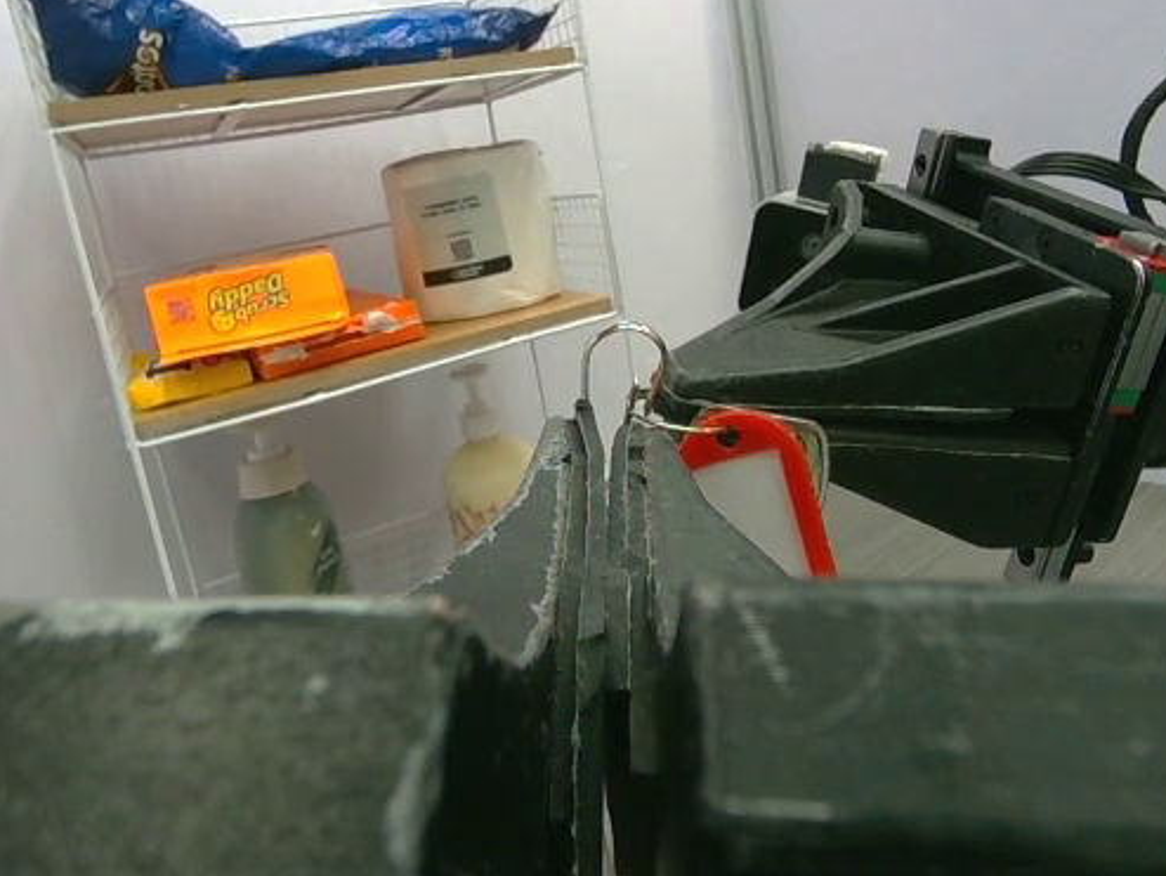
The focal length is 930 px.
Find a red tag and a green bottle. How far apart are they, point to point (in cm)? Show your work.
Red tag: at (751, 438), depth ≈ 14.7 cm
Green bottle: at (289, 548), depth ≈ 63.2 cm
Difference in the image plane ≈ 28.6 cm
Depth difference = 63.2 - 14.7 = 48.5 cm
Straight-line distance = √(difference in the image plane² + depth difference²) = √(28.6² + 48.5²) = 56.3 cm
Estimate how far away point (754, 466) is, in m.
0.15
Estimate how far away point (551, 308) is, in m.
0.61
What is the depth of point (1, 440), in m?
0.62
